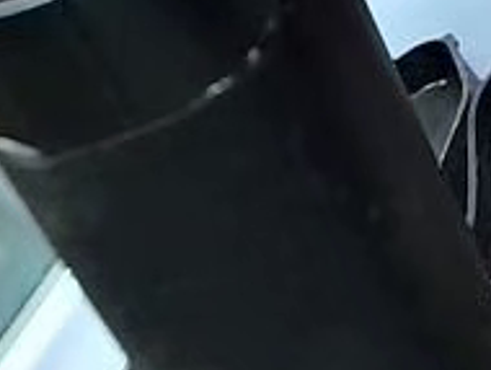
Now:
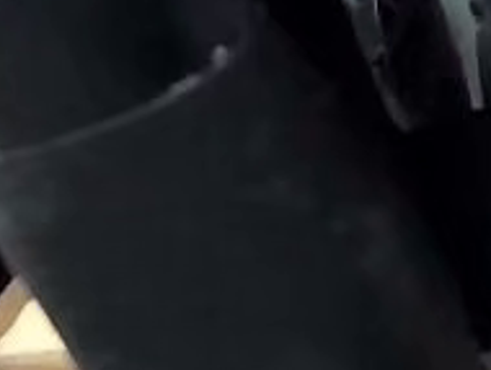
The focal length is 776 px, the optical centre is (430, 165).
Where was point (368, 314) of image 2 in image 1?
on the gripper
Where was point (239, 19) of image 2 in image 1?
on the gripper
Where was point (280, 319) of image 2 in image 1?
on the gripper
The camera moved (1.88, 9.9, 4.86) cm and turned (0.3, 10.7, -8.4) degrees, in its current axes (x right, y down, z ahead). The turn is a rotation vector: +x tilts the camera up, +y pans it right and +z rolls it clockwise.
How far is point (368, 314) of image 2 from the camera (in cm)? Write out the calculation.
Match in image 1: it moves with the camera, so can't triangulate
Estimated depth ≈ 6.6 cm
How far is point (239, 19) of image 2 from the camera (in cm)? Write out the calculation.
Match in image 1: it moves with the camera, so can't triangulate
Estimated depth ≈ 5.3 cm
